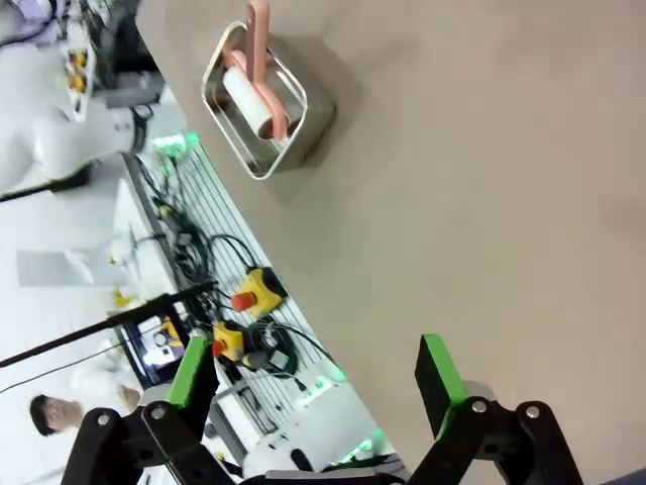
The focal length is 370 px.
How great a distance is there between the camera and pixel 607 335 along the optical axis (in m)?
0.24

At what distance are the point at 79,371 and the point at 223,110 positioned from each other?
69.56 inches

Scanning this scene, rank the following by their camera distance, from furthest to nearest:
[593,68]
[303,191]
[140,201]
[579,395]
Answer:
[140,201], [303,191], [579,395], [593,68]

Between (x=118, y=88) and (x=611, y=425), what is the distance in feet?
8.19

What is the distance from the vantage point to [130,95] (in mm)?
1816

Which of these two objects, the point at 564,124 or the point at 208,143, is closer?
the point at 564,124

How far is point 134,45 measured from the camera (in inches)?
60.34

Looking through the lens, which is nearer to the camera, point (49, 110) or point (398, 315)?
point (398, 315)

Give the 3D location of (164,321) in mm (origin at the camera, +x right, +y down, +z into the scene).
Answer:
(-490, 226, 1030)

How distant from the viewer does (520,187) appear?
0.909ft

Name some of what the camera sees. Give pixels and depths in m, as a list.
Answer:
- steel pan (308, 115): 0.345 m
- table (485, 202): 0.302 m

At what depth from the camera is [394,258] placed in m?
0.38

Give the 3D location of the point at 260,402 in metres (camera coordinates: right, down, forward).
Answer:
(-0.175, 0.428, 0.941)

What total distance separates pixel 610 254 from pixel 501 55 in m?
0.19

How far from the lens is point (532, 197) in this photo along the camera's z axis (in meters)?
0.27

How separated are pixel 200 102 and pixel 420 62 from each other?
1.293 ft

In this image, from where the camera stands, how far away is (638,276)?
218 millimetres

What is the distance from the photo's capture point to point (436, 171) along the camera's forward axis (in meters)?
0.33
